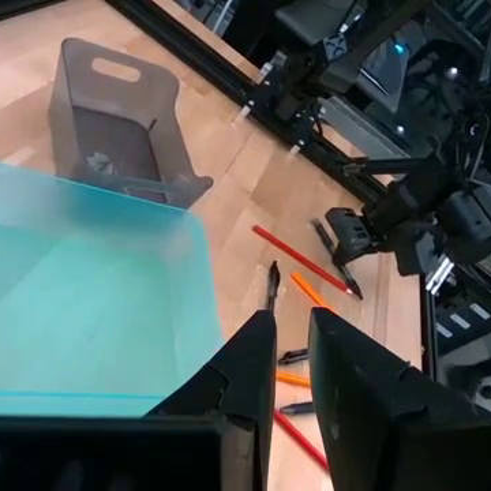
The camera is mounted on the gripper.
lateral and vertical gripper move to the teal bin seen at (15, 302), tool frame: left 19.5 cm, down 10.7 cm
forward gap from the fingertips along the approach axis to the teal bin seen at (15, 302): 22.6 cm
